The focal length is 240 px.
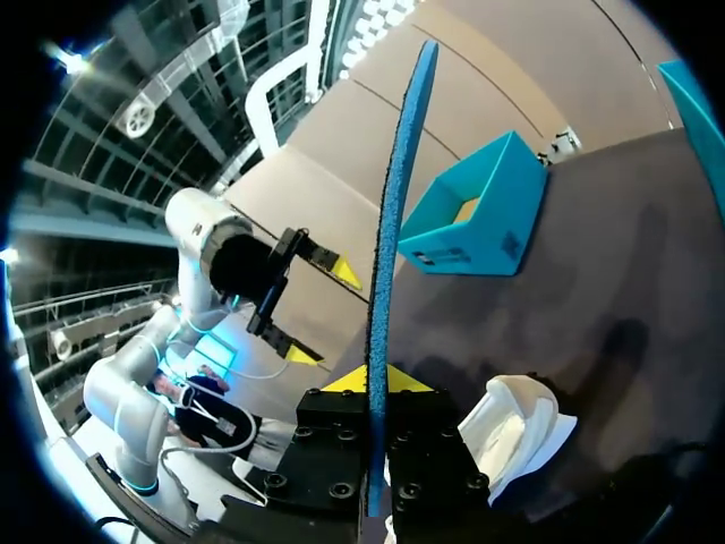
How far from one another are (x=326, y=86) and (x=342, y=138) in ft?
15.343

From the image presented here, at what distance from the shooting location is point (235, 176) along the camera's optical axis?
15.797 feet

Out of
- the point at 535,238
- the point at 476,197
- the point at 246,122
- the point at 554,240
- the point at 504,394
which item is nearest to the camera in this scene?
the point at 504,394

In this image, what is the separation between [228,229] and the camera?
207 millimetres

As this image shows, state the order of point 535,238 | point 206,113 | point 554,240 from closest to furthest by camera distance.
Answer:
1. point 554,240
2. point 535,238
3. point 206,113

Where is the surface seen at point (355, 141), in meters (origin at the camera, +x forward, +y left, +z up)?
(1.684, 0.187, 1.108)

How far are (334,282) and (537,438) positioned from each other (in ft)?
5.000

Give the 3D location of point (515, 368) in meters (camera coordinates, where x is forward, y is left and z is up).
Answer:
(0.275, -0.191, -0.125)

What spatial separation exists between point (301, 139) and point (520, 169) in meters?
1.814

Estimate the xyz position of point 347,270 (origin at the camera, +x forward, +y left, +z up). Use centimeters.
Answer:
(23.9, 3.1, 0.9)

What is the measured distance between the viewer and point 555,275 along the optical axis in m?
0.297

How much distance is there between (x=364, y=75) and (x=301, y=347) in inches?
83.00

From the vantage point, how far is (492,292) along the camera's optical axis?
41.6 centimetres

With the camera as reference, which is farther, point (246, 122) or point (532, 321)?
point (246, 122)

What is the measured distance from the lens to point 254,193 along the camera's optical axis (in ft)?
4.727

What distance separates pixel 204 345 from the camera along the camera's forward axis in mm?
1486

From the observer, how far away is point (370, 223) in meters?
1.837

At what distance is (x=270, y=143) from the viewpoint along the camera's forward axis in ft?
14.817

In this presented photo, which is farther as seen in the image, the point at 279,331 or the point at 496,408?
the point at 279,331

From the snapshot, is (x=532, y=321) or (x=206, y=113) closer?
(x=532, y=321)

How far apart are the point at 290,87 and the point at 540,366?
6.576m

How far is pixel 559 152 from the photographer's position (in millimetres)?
1541

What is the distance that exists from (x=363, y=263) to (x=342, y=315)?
15.89 inches
